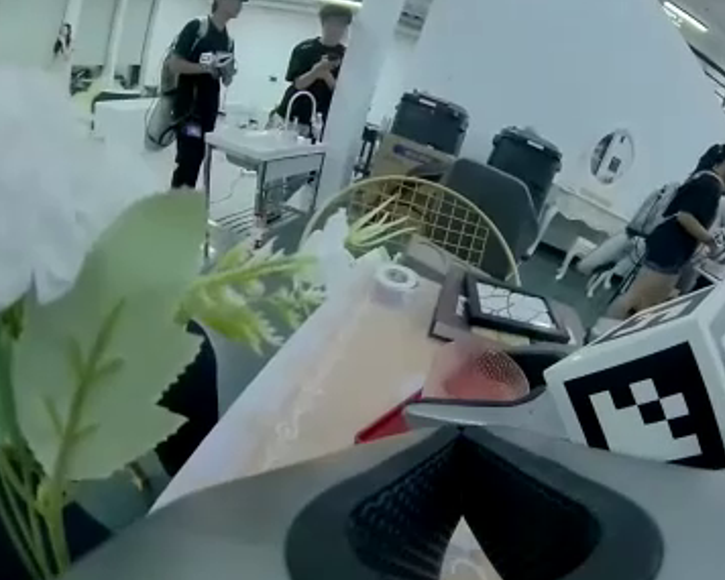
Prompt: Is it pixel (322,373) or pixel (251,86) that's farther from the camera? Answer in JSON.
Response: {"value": "pixel (251,86)"}

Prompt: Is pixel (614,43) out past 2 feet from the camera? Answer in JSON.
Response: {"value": true}

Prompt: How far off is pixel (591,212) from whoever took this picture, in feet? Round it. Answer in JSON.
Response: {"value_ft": 8}

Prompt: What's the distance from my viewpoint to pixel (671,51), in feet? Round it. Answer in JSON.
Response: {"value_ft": 5}

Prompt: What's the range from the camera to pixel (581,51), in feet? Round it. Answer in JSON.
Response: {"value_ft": 6}

